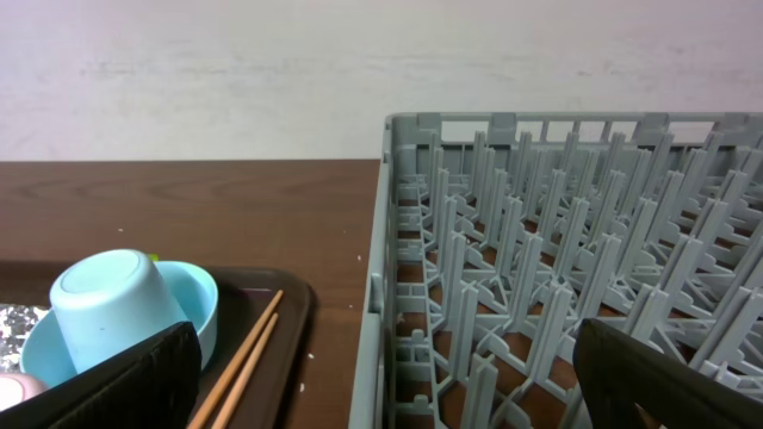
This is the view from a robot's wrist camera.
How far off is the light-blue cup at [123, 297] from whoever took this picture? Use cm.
23.3
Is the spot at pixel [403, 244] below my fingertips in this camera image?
no
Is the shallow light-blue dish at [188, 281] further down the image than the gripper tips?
no
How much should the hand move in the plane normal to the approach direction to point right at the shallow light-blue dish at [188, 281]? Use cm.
left 15.2 / down 10.6
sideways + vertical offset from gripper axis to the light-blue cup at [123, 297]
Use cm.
left 15.5 / down 7.2
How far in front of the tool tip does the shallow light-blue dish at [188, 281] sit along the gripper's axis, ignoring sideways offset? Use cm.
18.3
